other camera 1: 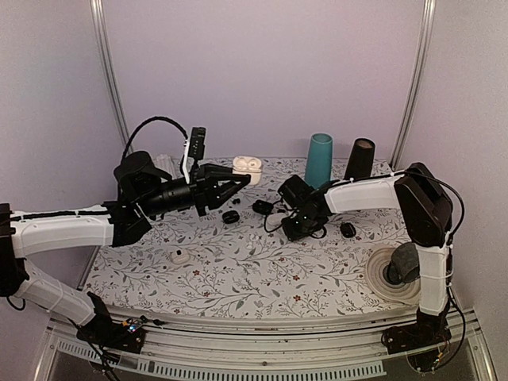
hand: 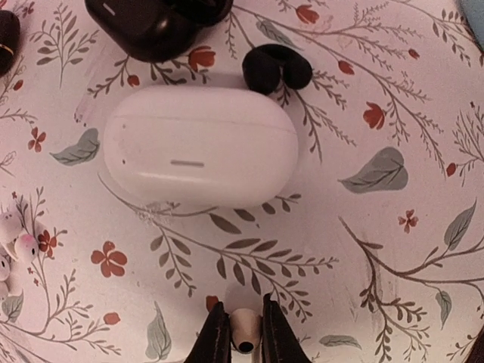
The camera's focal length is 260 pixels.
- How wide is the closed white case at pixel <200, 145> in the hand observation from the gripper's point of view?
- 3.8 centimeters
